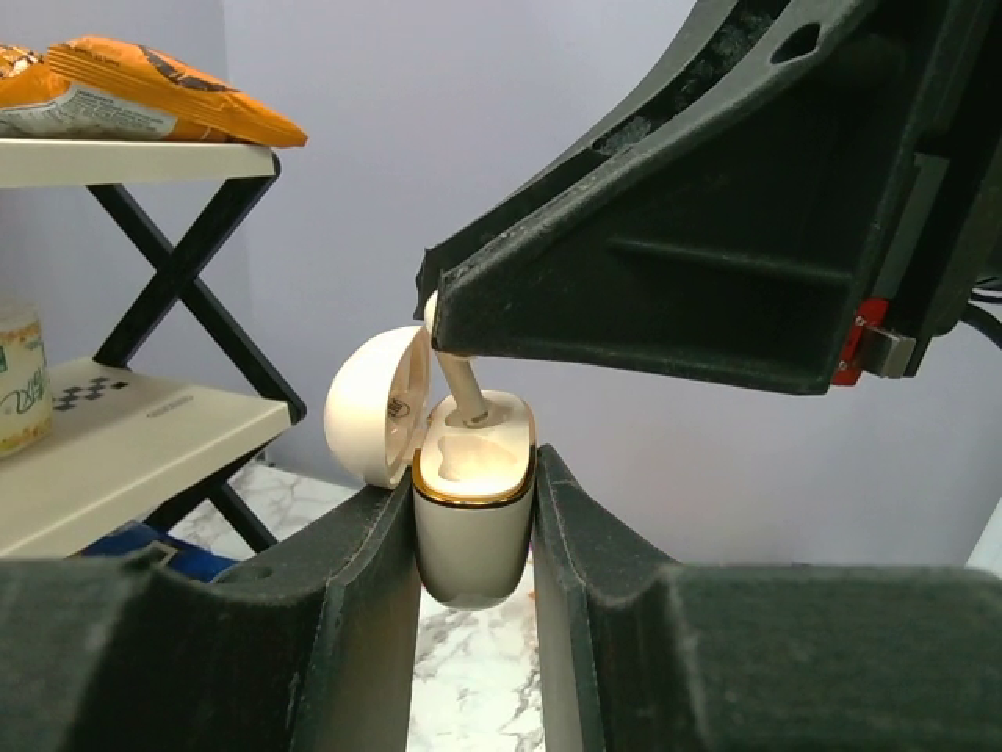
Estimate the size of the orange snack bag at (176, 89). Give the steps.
Physical size ≈ 15.9 cm
Edges: (56, 44), (305, 139)
Apparent size = sqrt((305 - 56)^2 + (139 - 44)^2) = 267 px
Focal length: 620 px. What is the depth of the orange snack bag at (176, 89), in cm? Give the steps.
Distance = focal length * physical size / apparent size = 620 * 15.9 / 267 = 36.9 cm
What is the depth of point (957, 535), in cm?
64.2
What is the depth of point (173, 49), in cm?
72.4
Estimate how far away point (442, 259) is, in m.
0.130
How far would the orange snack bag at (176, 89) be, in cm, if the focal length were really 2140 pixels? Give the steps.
Distance = focal length * physical size / apparent size = 2140 * 15.9 / 267 = 127.4 cm
